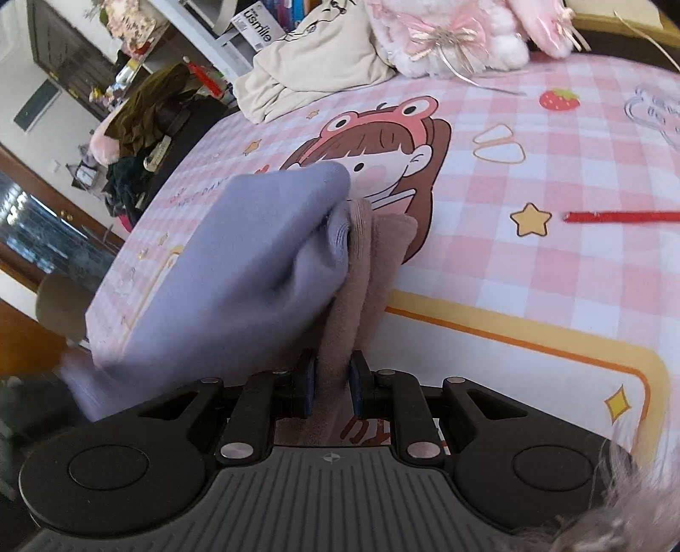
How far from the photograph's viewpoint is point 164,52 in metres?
0.68

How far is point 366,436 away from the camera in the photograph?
14.6 cm

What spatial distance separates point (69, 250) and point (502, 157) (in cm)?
321.7

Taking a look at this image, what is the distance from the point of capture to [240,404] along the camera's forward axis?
0.07m

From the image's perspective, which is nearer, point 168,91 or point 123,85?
point 168,91

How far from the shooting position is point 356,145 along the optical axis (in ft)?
0.93

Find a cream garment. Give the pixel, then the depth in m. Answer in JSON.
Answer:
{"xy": [306, 55], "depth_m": 0.383}

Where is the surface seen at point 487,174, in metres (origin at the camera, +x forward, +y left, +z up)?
(0.184, -0.106, 0.072)

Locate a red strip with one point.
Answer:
[621,218]

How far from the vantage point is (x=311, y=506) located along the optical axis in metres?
0.04

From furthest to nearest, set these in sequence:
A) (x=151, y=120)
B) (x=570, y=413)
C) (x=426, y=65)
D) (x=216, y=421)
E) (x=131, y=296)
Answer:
(x=151, y=120), (x=131, y=296), (x=426, y=65), (x=570, y=413), (x=216, y=421)

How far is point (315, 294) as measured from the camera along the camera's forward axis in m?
0.14

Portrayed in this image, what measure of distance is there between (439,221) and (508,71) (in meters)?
0.20

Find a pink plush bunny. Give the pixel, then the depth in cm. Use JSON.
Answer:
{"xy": [458, 34], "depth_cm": 21.0}

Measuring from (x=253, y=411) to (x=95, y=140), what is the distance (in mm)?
1005

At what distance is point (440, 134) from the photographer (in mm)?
227

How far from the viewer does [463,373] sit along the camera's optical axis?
137mm

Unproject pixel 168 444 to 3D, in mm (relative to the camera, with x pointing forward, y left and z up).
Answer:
(54, 33, -34)

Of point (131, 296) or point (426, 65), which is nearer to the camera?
point (426, 65)

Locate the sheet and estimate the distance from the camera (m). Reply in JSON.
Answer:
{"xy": [531, 263], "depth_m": 0.141}

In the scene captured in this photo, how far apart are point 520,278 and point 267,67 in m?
0.50
